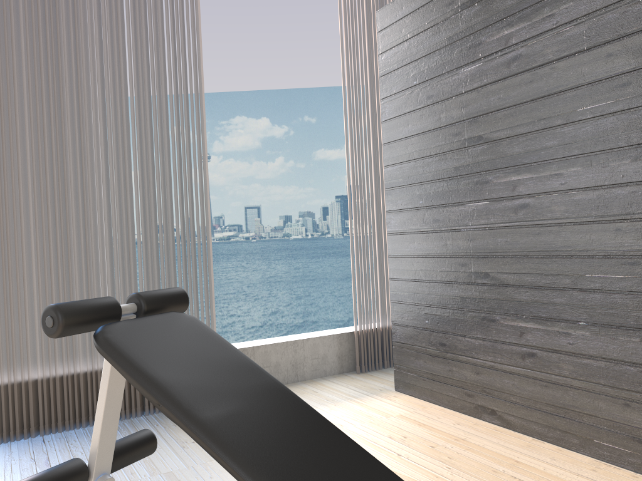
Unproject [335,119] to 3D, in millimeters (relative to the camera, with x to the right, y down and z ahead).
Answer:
(857, -7018, 32330)

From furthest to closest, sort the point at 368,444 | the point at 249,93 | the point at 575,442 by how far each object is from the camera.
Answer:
the point at 249,93 → the point at 368,444 → the point at 575,442

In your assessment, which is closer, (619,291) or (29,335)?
(619,291)

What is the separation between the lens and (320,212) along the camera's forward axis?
3233cm

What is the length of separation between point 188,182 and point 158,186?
0.55ft

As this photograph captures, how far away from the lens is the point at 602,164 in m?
2.00

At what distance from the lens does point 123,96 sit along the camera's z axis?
288 centimetres

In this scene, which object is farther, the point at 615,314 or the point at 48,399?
the point at 48,399

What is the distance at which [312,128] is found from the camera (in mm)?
32348

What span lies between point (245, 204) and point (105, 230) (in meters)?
29.8

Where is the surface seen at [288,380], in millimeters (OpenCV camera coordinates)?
(-197, 857, 3400)

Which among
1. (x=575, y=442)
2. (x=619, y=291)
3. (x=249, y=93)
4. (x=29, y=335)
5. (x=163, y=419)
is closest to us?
(x=619, y=291)

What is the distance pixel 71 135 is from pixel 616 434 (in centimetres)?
271

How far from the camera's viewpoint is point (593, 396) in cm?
207

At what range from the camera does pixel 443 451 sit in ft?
7.28

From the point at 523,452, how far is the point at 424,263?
1.03 metres

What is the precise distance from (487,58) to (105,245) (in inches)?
81.2

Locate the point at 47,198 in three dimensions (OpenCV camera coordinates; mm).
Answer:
(-1325, -202, 2693)

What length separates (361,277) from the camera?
3592mm

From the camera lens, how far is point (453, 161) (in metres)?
2.65

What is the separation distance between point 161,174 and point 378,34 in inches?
56.5

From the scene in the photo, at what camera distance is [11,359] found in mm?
2614

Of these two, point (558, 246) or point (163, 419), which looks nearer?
point (558, 246)
